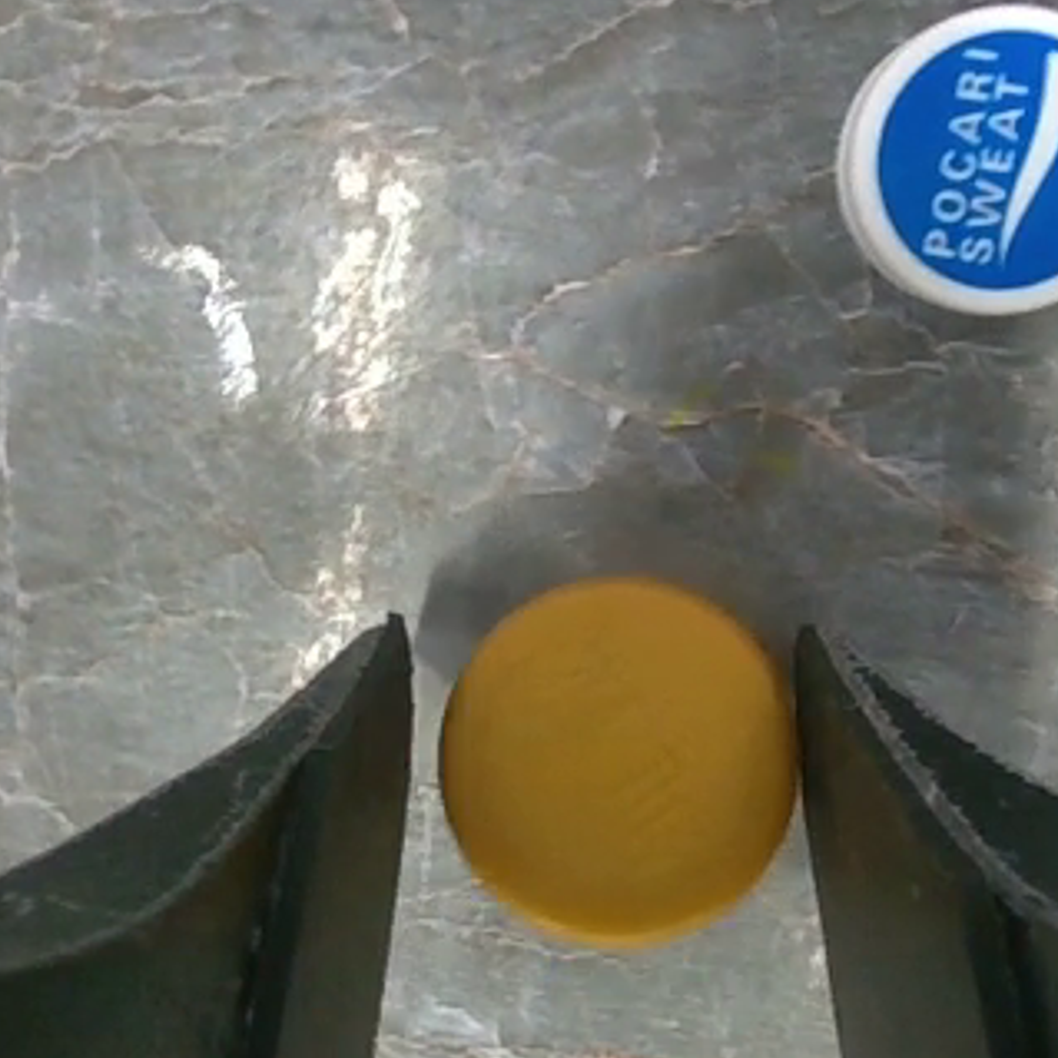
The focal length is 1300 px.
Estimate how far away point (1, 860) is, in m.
0.17
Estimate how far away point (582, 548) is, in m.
0.15
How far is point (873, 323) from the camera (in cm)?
14.3
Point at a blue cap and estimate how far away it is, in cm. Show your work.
Pixel: (1003, 137)
Edges: (999, 8), (999, 313)
Apparent size = 313 − 8 = 305 px
Real size ≈ 2.9 cm
Depth = focal length × real size / apparent size = 1300 × 2.9 / 305 = 12.4 cm
